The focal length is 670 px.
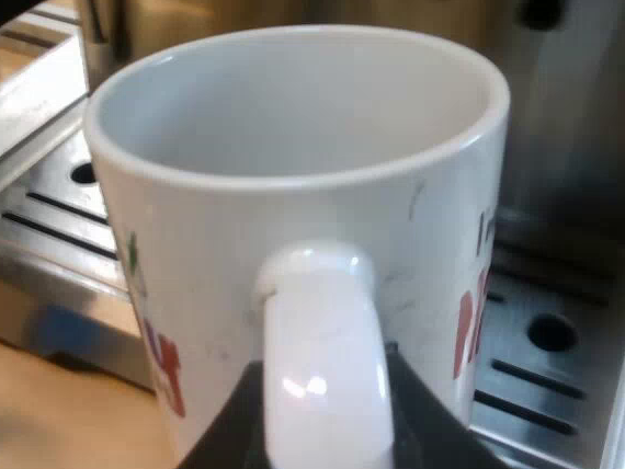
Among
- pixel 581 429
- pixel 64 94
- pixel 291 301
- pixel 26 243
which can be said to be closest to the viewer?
pixel 291 301

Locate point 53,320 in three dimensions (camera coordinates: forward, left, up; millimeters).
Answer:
(280, 108, -36)

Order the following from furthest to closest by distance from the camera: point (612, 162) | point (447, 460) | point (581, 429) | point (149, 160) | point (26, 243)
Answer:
point (26, 243)
point (612, 162)
point (581, 429)
point (149, 160)
point (447, 460)

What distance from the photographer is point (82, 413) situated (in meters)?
0.294

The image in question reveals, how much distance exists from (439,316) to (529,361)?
129 millimetres

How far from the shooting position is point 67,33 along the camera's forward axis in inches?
18.92

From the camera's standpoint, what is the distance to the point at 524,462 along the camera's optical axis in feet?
0.719

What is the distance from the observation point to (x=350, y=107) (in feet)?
0.543

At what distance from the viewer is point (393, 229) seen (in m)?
0.112

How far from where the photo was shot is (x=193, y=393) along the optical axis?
13.5 centimetres

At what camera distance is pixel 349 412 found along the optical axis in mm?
85

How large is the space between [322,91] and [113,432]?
19.3cm

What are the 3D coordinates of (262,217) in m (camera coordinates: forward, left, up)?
(0.105, 0.008, 0.003)

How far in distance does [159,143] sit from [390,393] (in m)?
0.091

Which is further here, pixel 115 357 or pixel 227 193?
pixel 115 357

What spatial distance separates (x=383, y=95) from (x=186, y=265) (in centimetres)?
7.2

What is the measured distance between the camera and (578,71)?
242mm

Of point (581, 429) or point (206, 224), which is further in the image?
point (581, 429)

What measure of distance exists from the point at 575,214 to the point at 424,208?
0.194m

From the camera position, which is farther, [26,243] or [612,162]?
[26,243]

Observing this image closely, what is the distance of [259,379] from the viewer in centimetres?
9.1

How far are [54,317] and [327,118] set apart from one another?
0.168m

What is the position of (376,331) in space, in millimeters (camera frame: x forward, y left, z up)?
(95, -9, -14)
